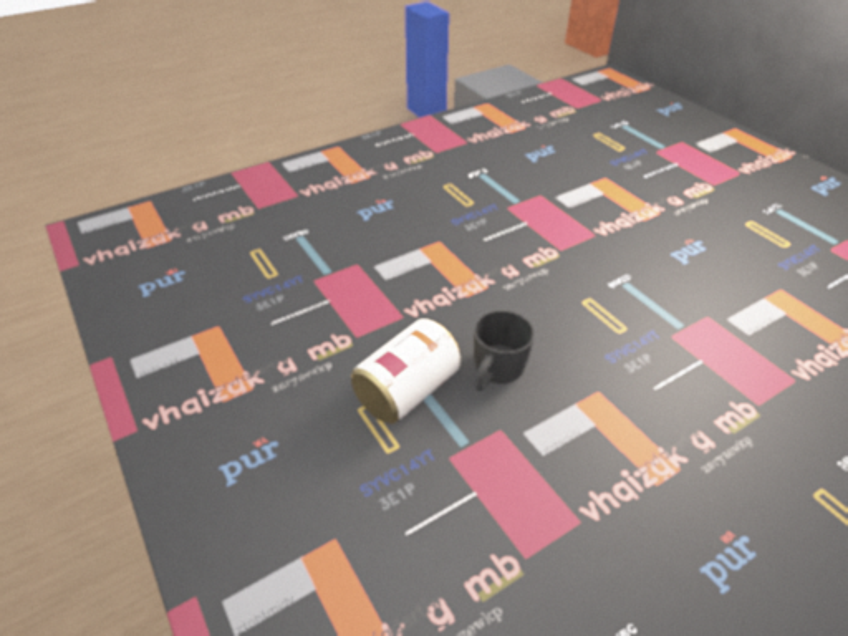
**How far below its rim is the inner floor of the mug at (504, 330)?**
About 55 millimeters

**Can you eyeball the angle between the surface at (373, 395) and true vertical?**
About 1 deg

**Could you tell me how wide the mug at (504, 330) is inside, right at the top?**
About 66 millimeters

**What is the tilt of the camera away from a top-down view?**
About 46 deg

